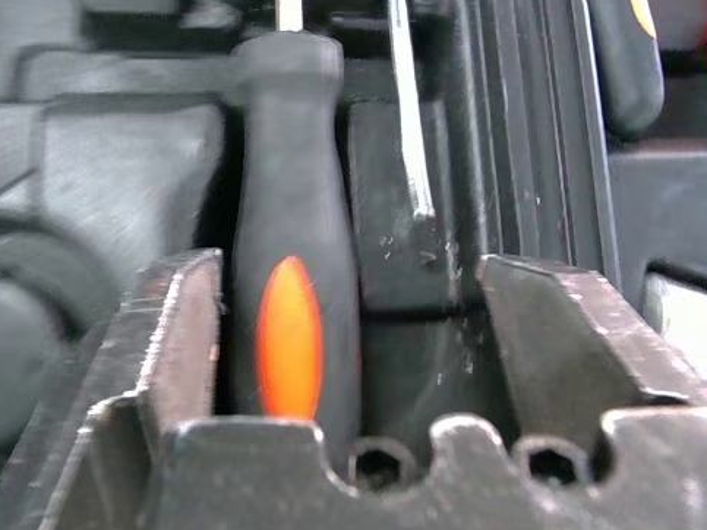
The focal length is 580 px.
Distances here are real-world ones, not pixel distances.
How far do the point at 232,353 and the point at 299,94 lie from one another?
0.051 metres

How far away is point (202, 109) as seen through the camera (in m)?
0.112

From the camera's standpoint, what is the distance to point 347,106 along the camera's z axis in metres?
0.122

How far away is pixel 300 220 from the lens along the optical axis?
0.104 m

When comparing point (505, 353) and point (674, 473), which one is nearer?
point (674, 473)

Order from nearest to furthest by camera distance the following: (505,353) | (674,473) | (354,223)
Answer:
(674,473) → (505,353) → (354,223)

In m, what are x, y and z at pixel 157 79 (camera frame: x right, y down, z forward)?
(-0.041, -0.039, 0.117)

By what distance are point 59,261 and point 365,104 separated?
68 mm

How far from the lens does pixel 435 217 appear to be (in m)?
0.122

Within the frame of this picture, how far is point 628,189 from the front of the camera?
0.125 meters

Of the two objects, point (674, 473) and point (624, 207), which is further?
point (624, 207)

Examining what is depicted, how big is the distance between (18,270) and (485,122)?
0.095 metres

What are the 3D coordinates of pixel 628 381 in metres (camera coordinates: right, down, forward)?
(0.029, 0.012, 0.063)

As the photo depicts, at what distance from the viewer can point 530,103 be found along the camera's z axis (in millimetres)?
121

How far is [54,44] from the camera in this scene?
0.114 metres

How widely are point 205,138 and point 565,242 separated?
74 millimetres

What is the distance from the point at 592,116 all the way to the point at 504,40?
2.4 centimetres

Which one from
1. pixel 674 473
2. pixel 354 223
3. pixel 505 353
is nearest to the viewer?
pixel 674 473

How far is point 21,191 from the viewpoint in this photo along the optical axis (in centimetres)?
10.0

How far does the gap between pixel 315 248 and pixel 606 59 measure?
3.08 inches

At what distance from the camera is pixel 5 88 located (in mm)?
109

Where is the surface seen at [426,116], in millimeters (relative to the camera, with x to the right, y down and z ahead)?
(16, -32, 126)
